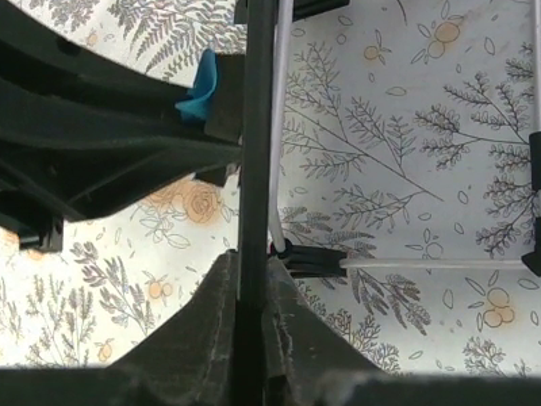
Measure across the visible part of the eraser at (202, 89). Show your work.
True size ≈ 2.8 cm
Edge pixels: (185, 122), (217, 62)
Apparent size = √((217 - 185)² + (122 - 62)²) = 68 px
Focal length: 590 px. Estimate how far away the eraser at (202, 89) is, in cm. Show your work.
Distance = focal length × true size / apparent size = 590 × 2.8 / 68 = 24.3 cm
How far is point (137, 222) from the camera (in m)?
0.41
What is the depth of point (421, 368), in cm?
27.8
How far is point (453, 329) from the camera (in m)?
0.27
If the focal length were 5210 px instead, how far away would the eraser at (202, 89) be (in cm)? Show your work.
Distance = focal length × true size / apparent size = 5210 × 2.8 / 68 = 214.5 cm
